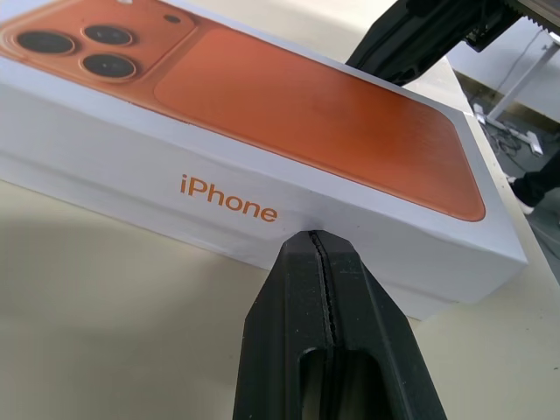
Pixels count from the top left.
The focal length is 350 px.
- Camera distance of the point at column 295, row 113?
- The point at column 295, row 113 has a depth from the camera of 11.2 centimeters.
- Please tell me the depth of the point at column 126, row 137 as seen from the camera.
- The point at column 126, row 137 has a depth from the camera of 8.9 centimeters.
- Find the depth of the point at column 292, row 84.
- From the lens, the point at column 292, row 84 is about 12.8 centimeters away.
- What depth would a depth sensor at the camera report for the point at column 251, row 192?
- The camera is separated from the point at column 251, row 192 by 9.3 centimeters.
